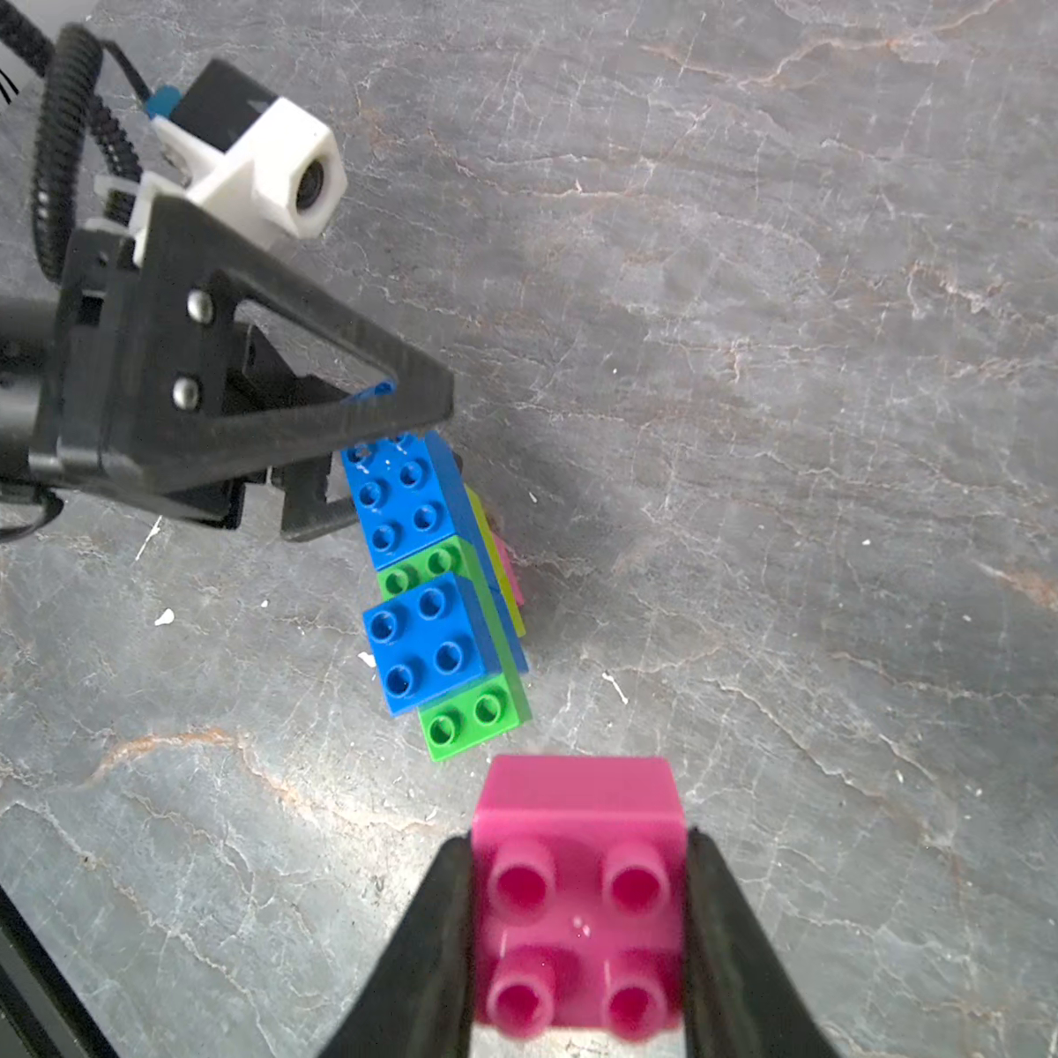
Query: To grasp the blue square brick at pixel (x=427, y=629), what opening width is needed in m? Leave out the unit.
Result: 0.036
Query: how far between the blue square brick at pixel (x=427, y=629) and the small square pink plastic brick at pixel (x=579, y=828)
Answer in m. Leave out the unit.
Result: 0.111
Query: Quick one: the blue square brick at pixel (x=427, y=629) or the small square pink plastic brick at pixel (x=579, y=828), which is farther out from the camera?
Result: blue square brick
